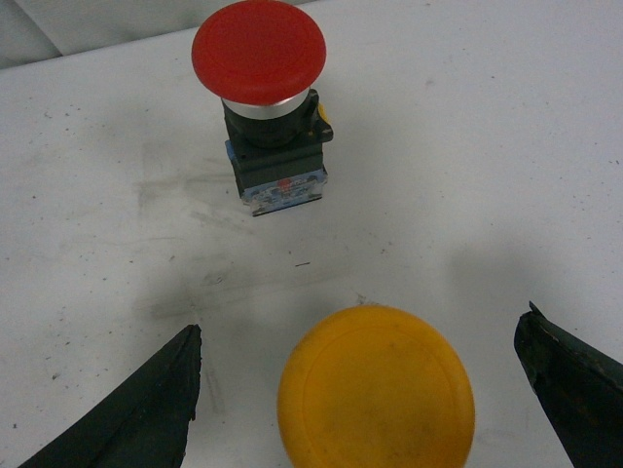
Prompt: Give the horizontal offset in the image from the fingertips to the yellow button near (377, 385). (Unit: m) Tell me briefly.
Response: 0.005 m to the right or so.

Prompt: camera to the yellow button near (377, 385) distance pls
(Unit: m) Tell me briefly.
Response: Estimated at 0.074 m.

